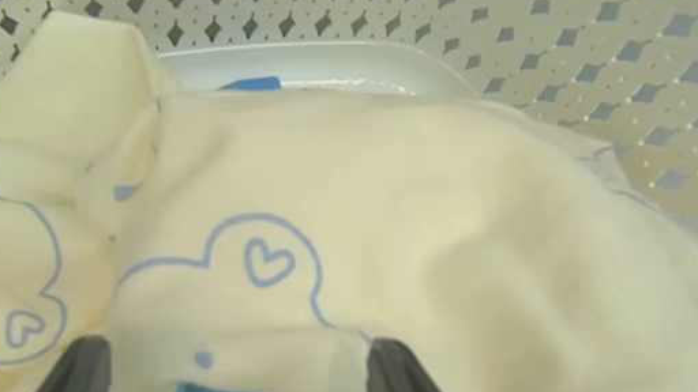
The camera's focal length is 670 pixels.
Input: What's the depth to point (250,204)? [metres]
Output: 0.136 m
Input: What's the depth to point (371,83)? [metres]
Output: 0.225 m
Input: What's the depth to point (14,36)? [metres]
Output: 0.177 m
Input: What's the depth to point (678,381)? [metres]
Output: 0.126 m
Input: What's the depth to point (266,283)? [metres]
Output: 0.129 m
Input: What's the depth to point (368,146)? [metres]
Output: 0.150 m
